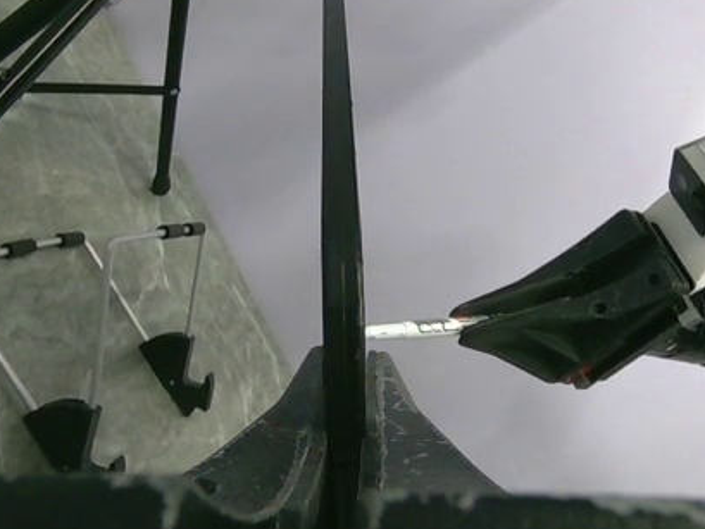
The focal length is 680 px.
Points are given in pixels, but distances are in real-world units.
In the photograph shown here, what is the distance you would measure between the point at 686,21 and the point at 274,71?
0.487 m

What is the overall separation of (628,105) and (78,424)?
66.3cm

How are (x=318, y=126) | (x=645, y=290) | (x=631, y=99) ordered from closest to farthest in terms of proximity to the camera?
(x=645, y=290) → (x=631, y=99) → (x=318, y=126)

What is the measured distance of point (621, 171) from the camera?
2.529ft

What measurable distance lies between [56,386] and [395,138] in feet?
1.653

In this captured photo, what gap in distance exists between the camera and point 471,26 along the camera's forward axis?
31.42 inches

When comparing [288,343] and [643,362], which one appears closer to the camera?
[643,362]

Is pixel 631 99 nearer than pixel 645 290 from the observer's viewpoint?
No

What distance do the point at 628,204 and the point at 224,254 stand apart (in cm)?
47.6

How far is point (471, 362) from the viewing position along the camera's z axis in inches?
32.03

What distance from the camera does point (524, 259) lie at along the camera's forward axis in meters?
0.796

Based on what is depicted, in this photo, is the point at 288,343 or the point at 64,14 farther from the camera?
the point at 288,343

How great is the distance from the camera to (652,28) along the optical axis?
0.758 metres

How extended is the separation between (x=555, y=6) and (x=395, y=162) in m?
0.259

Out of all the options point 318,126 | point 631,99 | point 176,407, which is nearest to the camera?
point 176,407

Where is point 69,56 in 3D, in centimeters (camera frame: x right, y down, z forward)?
(-28.7, -21.2, 70.4)

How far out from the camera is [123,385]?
51.0 centimetres

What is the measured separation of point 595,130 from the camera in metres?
0.775

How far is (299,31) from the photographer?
84.0 cm

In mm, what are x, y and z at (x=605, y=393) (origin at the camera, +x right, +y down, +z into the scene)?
(302, 154, 784)

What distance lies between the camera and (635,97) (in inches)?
30.11

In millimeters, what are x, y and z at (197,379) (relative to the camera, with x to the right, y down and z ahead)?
(-139, 104, 610)

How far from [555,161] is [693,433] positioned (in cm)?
36.0
